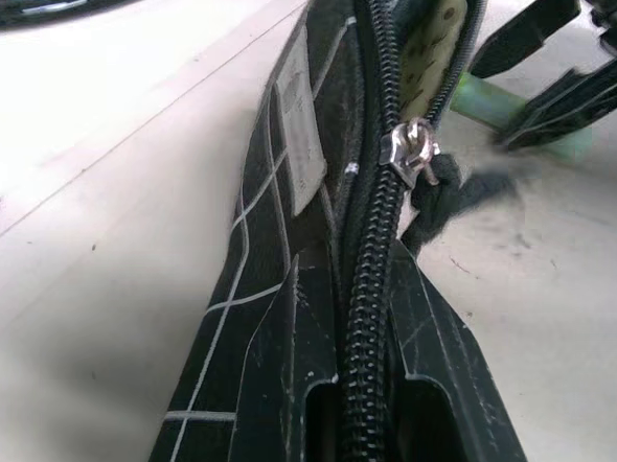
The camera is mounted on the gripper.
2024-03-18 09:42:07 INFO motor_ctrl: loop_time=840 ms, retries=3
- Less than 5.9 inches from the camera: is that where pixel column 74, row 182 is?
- nope
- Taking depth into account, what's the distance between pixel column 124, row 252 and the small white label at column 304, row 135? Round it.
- 4 inches
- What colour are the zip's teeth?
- The zip's teeth are black.
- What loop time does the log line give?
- The log line gives a loop time of 840 ms.
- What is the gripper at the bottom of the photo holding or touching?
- the zipped edge of a pouch
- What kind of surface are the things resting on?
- They are on a plain, pale surface with a few small marks on it.
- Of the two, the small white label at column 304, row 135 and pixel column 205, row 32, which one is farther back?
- pixel column 205, row 32
